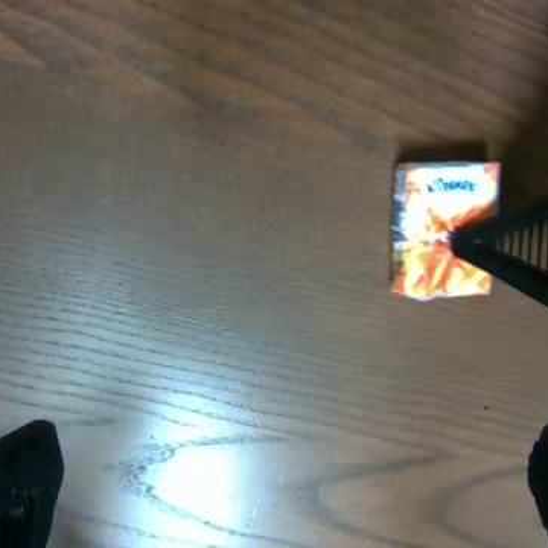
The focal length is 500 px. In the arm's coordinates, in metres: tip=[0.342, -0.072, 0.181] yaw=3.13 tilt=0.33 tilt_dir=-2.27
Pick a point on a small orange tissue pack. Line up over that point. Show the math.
Small orange tissue pack: at (446, 191)
Where the gripper would land: (217, 268)
Offset right in the picture ~ 0.120 m
Offset up in the picture ~ 0.045 m
Picture right, in the arm's axes = (cos(yaw), sin(yaw)) = (cos(3.13), sin(3.13)) = (-1.000, 0.012)
Picture up, in the arm's axes = (-sin(yaw), cos(yaw)) = (-0.012, -1.000)
Move = offset right * picture right + offset up * picture up = 0.120 * (-1.000, 0.012) + 0.045 * (-0.012, -1.000) = (-0.121, -0.044) m
Target = tip + move = (0.342, -0.072) + (-0.121, -0.044) = (0.221, -0.116) m
Length of the move = sqrt((-0.121)**2 + (-0.044)**2) = 0.129 m
Lined up already (within 0.02 m)? 0.129 >= 0.02, so no
